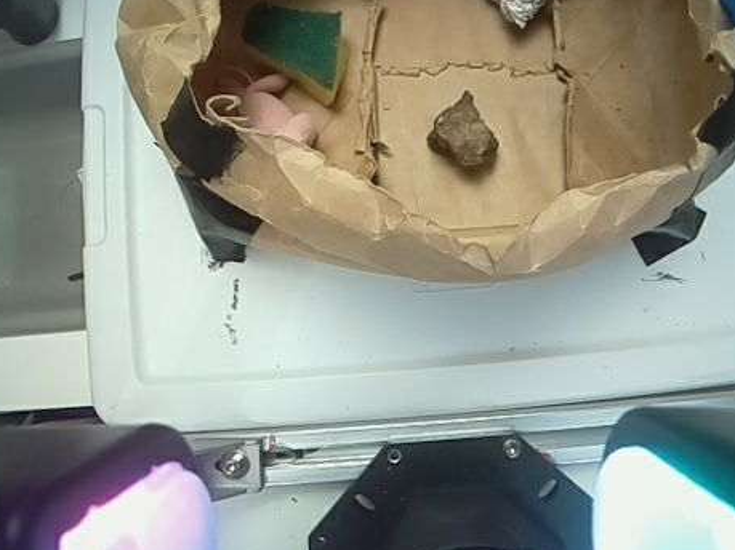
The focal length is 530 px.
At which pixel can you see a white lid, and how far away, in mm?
(461, 338), 276 mm

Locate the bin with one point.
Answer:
[380,224]

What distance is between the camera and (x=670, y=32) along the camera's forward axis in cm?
27.0

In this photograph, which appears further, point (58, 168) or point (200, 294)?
point (58, 168)

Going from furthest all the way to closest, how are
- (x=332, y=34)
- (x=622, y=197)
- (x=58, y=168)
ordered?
1. (x=58, y=168)
2. (x=332, y=34)
3. (x=622, y=197)

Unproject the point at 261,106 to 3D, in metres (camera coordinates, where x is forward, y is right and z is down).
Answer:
(0.270, -0.054, -0.086)

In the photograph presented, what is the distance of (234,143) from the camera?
0.584ft

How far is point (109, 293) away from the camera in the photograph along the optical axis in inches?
11.58

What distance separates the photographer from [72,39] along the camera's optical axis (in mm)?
339

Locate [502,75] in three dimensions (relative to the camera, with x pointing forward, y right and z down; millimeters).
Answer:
(286, 74, -110)

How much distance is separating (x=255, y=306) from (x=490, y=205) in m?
0.137

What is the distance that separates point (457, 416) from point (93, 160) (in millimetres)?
249

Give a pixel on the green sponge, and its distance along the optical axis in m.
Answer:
(293, 35), 0.270 m

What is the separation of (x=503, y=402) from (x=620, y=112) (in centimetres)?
16.9

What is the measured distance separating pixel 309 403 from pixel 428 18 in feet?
0.732

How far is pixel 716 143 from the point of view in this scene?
17.1 centimetres

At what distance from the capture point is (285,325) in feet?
0.932

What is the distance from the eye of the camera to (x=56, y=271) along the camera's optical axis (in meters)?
0.367

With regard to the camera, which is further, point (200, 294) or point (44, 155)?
point (44, 155)

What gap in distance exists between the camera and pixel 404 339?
0.912 ft
